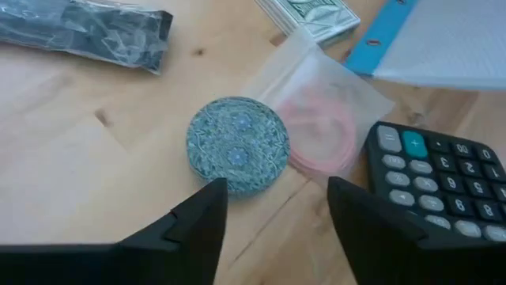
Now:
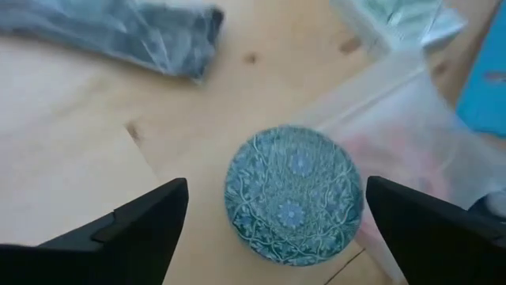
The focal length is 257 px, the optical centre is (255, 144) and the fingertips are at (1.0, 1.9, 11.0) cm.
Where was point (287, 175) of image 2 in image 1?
[232, 130]
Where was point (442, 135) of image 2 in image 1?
[343, 90]
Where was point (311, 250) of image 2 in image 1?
[254, 179]
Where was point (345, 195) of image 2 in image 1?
[275, 140]
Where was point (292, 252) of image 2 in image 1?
[241, 182]
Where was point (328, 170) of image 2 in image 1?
[262, 125]
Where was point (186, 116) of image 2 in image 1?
[148, 102]
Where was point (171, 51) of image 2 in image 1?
[129, 47]
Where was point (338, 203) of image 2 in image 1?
[271, 146]
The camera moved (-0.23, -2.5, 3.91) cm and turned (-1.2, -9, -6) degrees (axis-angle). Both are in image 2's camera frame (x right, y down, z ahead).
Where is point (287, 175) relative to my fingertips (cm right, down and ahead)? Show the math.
In image 1: (232, 130)
Lens distortion: small
Corrected for the turn = (232, 130) rotated by (1.2, 9, 6) degrees = (274, 124)
Parallax in y = 124 − 175 = -51 px
Pixels from centre = 124 − 144 = -20 px
Depth = (focal length × move down − pixels from centre × move ahead) ÷ parallax = (257 × (-2.5) − (-20) × 3.91) ÷ (-51) = (-642.5 − (-78.2)) ÷ (-51) = -564.3 ÷ (-51) = 11.1 cm
Right of the camera = (x − centre x) × depth ÷ focal length = (287 − 255) × 11.1 ÷ 257 = 1.4 cm
Down from the camera = (y − centre y) × depth ÷ focal length = (175 − 144) × 11.1 ÷ 257 = 1.3 cm
From the fingertips = (right, down, depth) − fingertips = (1.4, 1.3, 11.1) − (1.0, 1.9, 11.0) = (0.4, -0.6, 0.1) cm
Between the fingers? yes
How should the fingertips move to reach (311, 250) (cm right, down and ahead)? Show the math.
In image 1: (254, 179)
Lens distortion: small
Corrected for the turn = (254, 179) rotated by (1.2, 9, 6) degrees = (291, 176)
Parallax in y = 176 − 250 = -74 px
Pixels from centre = 176 − 144 = 32 px
Depth = (focal length × move down − pixels from centre × move ahead) ÷ parallax = (257 × (-2.5) − 32 × 3.91) ÷ (-74) = (-642.5 − 125.12) ÷ (-74) = -767.62 ÷ (-74) = 10.4 cm
Right of the camera = (x − centre x) × depth ÷ focal length = (311 − 255) × 10.4 ÷ 257 = 2.3 cm
Down from the camera = (y − centre y) × depth ÷ focal length = (250 − 144) × 10.4 ÷ 257 = 4.3 cm
From the fingertips = (right, down, depth) − fingertips = (2.3, 4.3, 10.4) − (1.0, 1.9, 11.0) = (1.3, 2.4, -0.6) cm
Between the fingers? no
